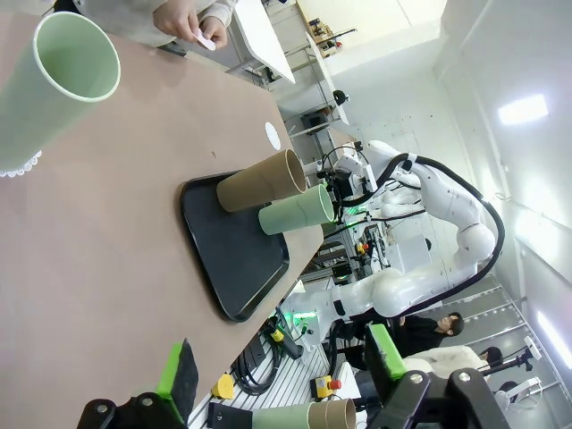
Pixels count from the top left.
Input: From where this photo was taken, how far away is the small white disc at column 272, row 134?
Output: 102.2 centimeters
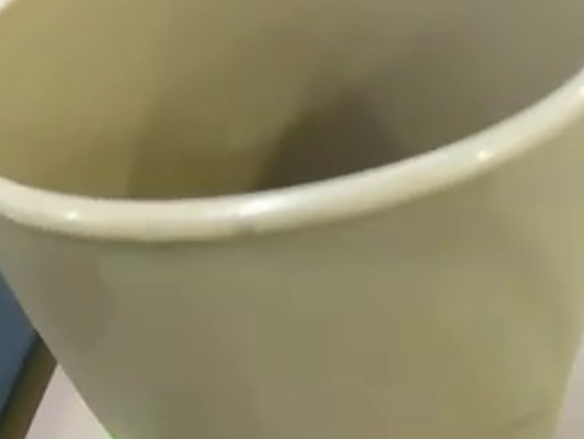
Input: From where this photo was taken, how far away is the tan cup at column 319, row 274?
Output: 6.5 centimeters
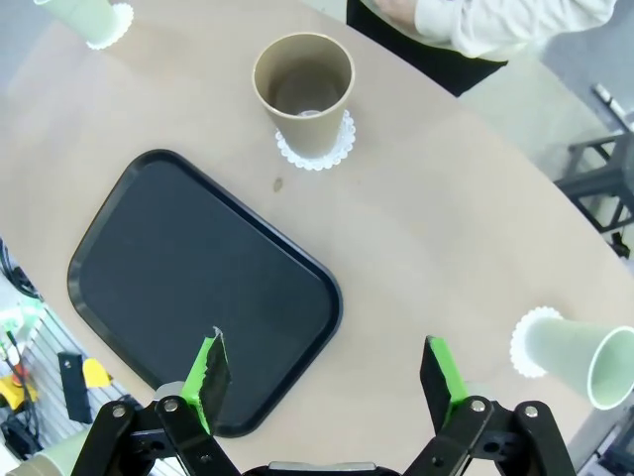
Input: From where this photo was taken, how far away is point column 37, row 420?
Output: 54.7 centimeters
